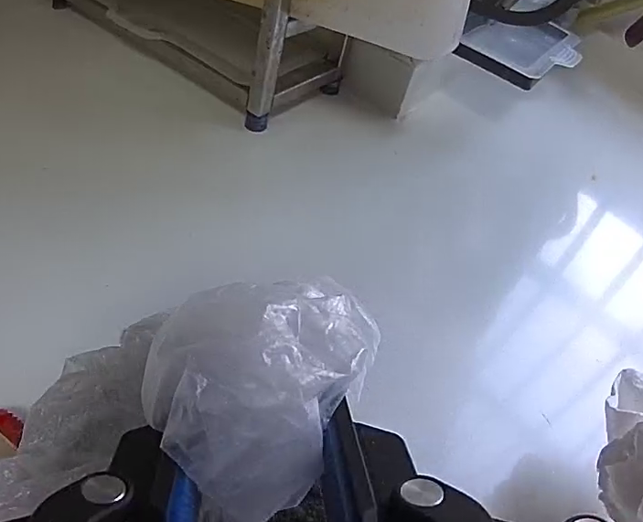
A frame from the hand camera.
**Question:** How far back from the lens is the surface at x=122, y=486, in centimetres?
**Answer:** 7.6cm

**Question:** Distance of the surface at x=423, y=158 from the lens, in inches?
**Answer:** 12.6in

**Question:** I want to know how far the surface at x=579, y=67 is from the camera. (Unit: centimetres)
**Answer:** 50.9cm

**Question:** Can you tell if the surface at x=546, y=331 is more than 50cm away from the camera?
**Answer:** no

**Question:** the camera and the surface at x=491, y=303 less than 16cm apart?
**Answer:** no

